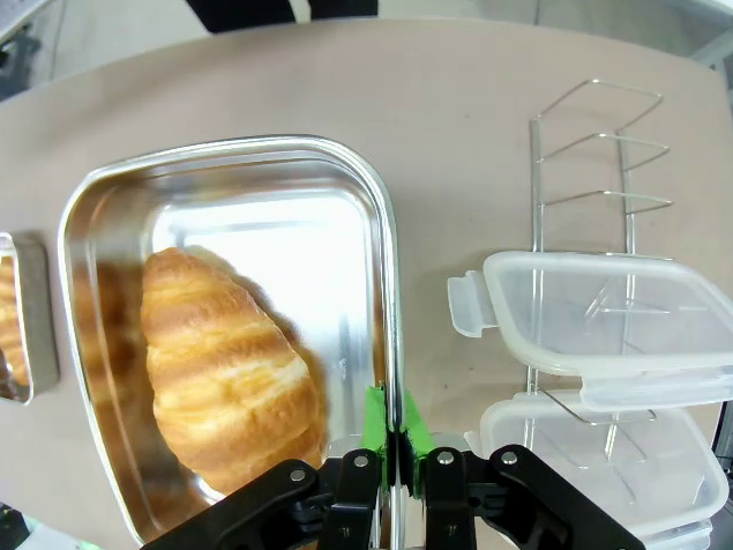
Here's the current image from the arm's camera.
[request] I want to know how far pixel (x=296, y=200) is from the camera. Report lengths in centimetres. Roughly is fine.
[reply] 19 centimetres
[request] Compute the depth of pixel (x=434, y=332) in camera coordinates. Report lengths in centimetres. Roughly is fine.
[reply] 34 centimetres
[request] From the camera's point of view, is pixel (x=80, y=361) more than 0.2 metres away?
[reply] Nope
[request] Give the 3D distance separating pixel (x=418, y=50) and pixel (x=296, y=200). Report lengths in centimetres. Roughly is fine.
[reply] 22 centimetres
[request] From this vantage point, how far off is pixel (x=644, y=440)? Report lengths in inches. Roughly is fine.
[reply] 13 inches
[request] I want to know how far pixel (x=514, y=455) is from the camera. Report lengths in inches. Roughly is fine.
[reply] 4 inches
